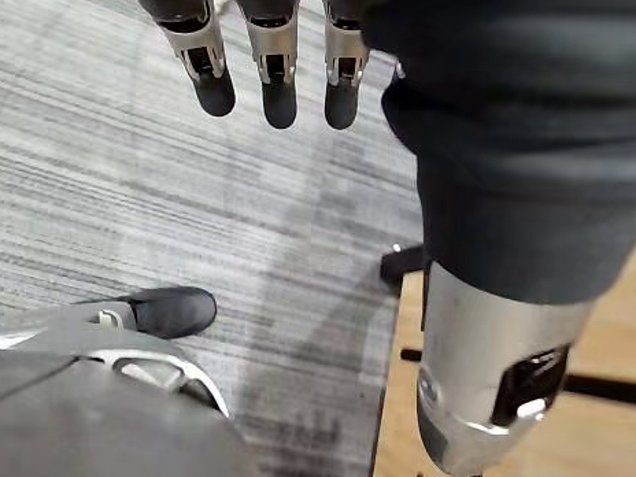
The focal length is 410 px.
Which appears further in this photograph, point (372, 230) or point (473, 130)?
point (372, 230)

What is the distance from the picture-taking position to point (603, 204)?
0.218 ft

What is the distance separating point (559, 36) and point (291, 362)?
0.594 m

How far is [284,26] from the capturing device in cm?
13.3

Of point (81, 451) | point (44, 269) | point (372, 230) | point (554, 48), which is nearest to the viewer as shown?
point (554, 48)

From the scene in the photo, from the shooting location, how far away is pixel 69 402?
17.0 cm

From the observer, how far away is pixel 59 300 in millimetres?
527

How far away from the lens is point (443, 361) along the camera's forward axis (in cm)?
11.0

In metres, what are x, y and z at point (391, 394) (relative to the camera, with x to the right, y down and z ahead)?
(0.109, 0.230, 0.622)

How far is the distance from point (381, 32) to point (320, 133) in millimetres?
638

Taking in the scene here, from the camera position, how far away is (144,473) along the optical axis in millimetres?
144

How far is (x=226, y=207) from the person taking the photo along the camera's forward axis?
617mm

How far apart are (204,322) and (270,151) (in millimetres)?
279

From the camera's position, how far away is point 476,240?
0.080 metres

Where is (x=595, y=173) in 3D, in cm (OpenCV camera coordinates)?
(4.2, -1.0, 6.2)

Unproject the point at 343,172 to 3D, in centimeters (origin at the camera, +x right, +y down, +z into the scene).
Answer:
(4.2, -11.2, 68.7)

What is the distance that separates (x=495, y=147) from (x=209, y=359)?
22.23 inches

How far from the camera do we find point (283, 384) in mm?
594

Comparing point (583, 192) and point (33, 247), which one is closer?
point (583, 192)

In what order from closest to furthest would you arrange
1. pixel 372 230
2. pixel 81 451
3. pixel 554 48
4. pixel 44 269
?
pixel 554 48, pixel 81 451, pixel 44 269, pixel 372 230

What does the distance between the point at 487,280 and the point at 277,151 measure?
60.2cm

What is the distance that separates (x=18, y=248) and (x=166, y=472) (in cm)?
49.9

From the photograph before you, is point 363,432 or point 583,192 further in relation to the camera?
point 363,432
